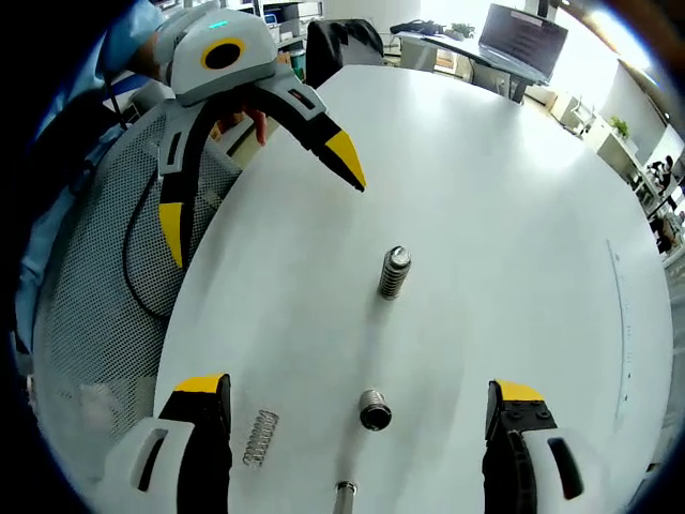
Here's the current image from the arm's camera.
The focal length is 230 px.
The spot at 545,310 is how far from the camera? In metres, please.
0.163 m
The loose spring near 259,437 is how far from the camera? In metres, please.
0.127 m
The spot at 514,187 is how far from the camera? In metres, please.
0.224 m
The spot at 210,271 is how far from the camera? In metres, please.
0.189 m
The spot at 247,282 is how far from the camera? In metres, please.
0.183 m
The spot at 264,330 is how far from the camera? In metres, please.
0.167 m
